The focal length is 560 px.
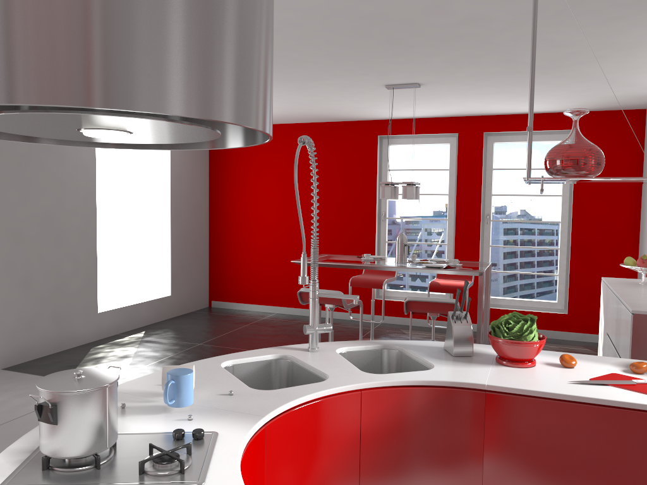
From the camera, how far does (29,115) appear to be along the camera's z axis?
2.91 feet

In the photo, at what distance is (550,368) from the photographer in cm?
224

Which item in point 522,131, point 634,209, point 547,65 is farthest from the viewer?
point 522,131

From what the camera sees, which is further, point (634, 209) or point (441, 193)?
point (441, 193)

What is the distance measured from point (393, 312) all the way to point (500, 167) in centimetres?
222

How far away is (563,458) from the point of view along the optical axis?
1.95 m

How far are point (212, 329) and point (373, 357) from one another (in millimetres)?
4443

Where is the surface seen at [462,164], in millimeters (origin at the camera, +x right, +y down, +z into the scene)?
(1677, -944, 6775)

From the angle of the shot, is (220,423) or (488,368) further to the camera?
(488,368)

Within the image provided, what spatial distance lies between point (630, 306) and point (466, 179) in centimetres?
332

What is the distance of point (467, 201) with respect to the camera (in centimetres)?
678

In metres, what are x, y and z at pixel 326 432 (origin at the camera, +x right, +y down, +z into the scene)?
(0.01, 0.66, 1.95)

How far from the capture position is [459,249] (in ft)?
22.5

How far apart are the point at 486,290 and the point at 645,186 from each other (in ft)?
7.53

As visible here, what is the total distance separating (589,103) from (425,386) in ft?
15.8

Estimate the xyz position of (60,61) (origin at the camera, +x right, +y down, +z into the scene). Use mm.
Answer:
(-359, -247, 764)

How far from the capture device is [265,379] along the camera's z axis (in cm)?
237

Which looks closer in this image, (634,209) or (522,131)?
(634,209)

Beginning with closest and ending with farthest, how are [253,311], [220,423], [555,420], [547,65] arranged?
[220,423], [555,420], [547,65], [253,311]

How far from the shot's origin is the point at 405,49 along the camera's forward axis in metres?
3.88

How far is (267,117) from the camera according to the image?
3.38 feet

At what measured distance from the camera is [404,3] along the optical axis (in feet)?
9.84

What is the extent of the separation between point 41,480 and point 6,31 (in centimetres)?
100
